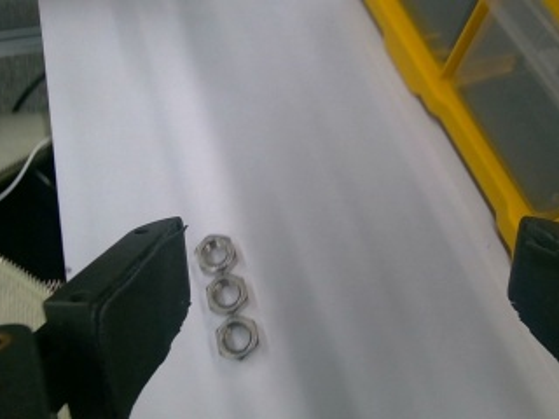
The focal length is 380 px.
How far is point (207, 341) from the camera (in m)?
0.201
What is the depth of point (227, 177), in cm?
24.4
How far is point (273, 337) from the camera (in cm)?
20.5
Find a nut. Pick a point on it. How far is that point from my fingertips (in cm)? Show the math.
Where the fingertips would meet: at (343, 231), depth ≈ 11.2 cm
Nut: at (233, 351), depth ≈ 19.9 cm
Forward = object depth - fingertip depth = 19.9 - 11.2 = 8.7 cm
Right of the fingertips ≈ -5.1 cm
Down from the fingertips ≈ 6.9 cm
Distance = √(forward² + right² + down²) = √(8.7² + (-5.1)² + 6.9²) = 12.2 cm
